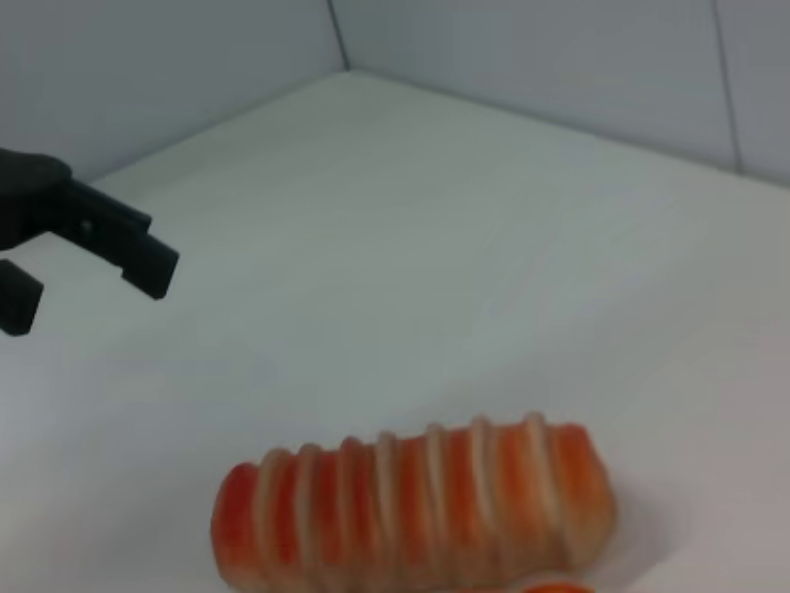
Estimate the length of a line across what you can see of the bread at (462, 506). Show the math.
Actual span ≈ 14.3 cm
Edges: (213, 544), (610, 484)
Apparent span = √((610 − 213)² + (544 − 484)²) = 402 px
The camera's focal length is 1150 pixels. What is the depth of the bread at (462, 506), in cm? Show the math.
Depth = focal length × actual span / apparent span = 1150 × 14.3 / 402 = 40.9 cm
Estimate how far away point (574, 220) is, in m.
0.63
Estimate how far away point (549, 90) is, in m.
0.75
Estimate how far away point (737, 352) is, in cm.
48.7
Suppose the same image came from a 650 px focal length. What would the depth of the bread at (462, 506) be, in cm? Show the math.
Depth = focal length × actual span / apparent span = 650 × 14.3 / 402 = 23.1 cm
